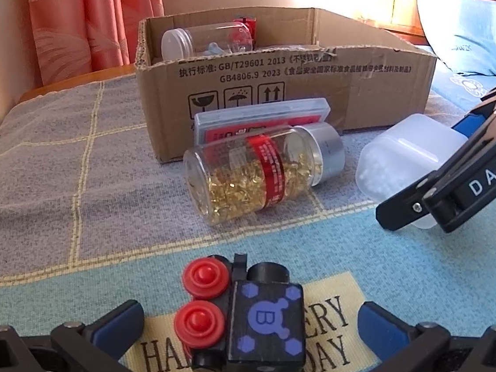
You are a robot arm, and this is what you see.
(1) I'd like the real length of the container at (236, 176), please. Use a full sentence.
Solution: Physically, the container at (236, 176) is about 9.7 centimeters in length.
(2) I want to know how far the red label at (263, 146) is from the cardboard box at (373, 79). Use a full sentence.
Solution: The direct distance between the red label at (263, 146) and the cardboard box at (373, 79) works out to 13.0 centimeters.
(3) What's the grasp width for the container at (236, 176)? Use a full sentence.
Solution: In reality, the container at (236, 176) is 4.1 centimeters wide.
